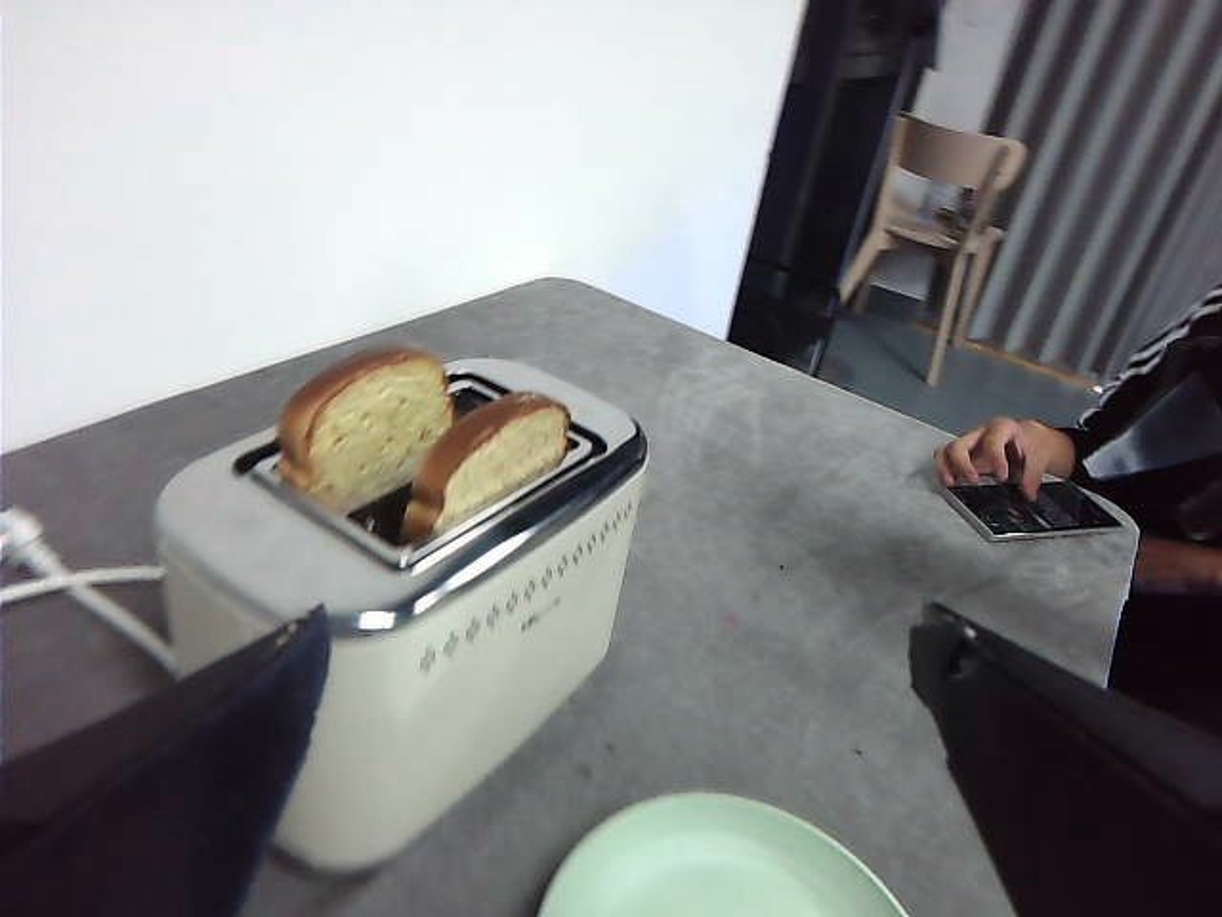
(1) With +z pointing forward from the camera, does the bread at pixel (358, 428) have the lesser z coordinate compared with the phone at pixel (995, 507)?
Solution: yes
(2) Suppose a cable pulls the phone at pixel (995, 507) and the bread at pixel (358, 428) toward the lens at the same speed. Does the bread at pixel (358, 428) arrive first?
Solution: yes
(3) To put the phone at pixel (995, 507) at the image centre by sliding the object itself, should it move left or right?
Solution: left
(4) From the camera's view, can you rule out the phone at pixel (995, 507) being to the right of the toaster at pixel (464, 631)?
Solution: no
(5) Which half of the picture (left or right) would you mask so that the bread at pixel (358, 428) stays visible?
Solution: right
